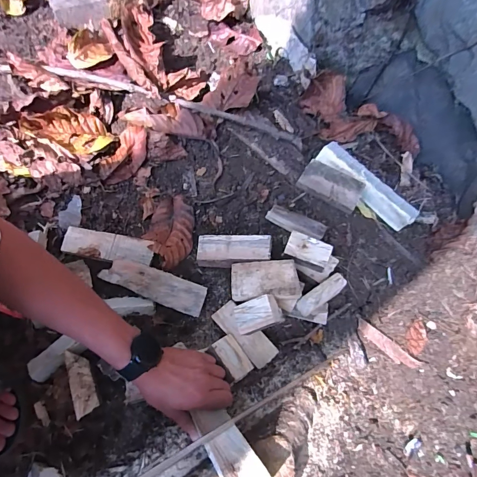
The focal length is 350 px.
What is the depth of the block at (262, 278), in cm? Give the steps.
Endpoints: (230, 283), (299, 279)
Physical size ≈ 10.5 cm
Size in pixels = √((299 − 230)² + (283 − 279)²) = 69 px
Depth = focal length × physical size ÷ size in pixels = 350 × 10.5 ÷ 69 = 53.3 cm
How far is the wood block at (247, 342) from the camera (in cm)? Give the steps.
Endpoints: (220, 307), (270, 362)
Physical size ≈ 11.4 cm
Size in pixels = √((270 − 220)² + (362 − 307)²) = 74 px
Depth = focal length × physical size ÷ size in pixels = 350 × 11.4 ÷ 74 = 53.9 cm
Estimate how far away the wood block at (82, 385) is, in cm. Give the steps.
Endpoints: (68, 350), (82, 418)
Physical size ≈ 10.2 cm
Size in pixels = √((82 − 68)² + (418 − 350)²) = 69 px
Depth = focal length × physical size ÷ size in pixels = 350 × 10.2 ÷ 69 = 51.7 cm
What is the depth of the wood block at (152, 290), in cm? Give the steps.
Endpoints: (102, 270), (202, 308)
Physical size ≈ 16.9 cm
Size in pixels = √((202 − 102)² + (308 − 270)²) = 107 px
Depth = focal length × physical size ÷ size in pixels = 350 × 16.9 ÷ 107 = 55.3 cm
